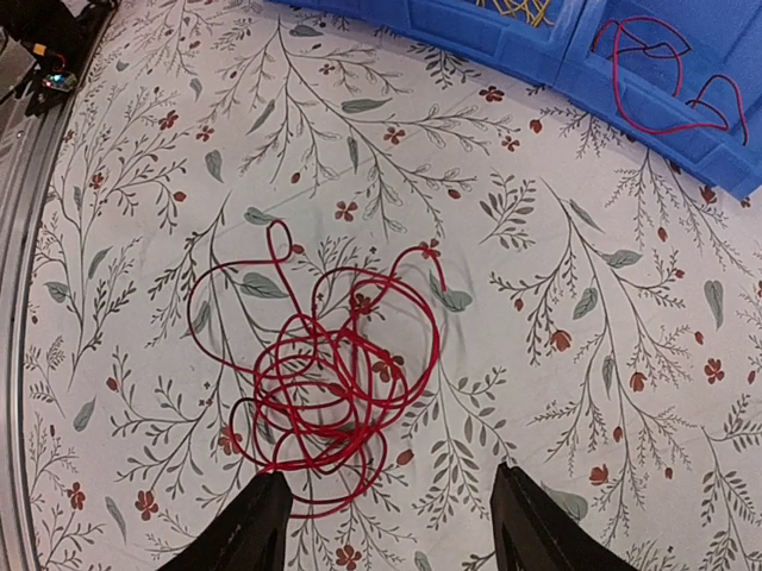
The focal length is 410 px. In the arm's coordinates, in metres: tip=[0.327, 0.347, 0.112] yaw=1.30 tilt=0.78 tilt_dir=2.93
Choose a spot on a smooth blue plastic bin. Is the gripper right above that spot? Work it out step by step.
Smooth blue plastic bin: pixel (501, 42)
Where the gripper would land: (400, 455)
Gap right in the picture: about 0.074 m
Gap up in the picture: about 0.233 m
Picture right, in the arm's axes = (cos(yaw), sin(yaw)) = (cos(1.30), sin(1.30)) = (0.267, 0.964)
Picture up, in the arm's axes = (-sin(yaw), cos(yaw)) = (-0.964, 0.267)
Move = gap right * picture right + gap up * picture up = 0.074 * (0.267, 0.964) + 0.233 * (-0.964, 0.267) = (-0.205, 0.134) m
Goal = tip + move = (0.327, 0.347) + (-0.205, 0.134) = (0.122, 0.481) m
Length of the move = sqrt((-0.205)^2 + 0.134^2) = 0.245 m
Lined up (within 0.02 m)? 0.245 >= 0.02, so no
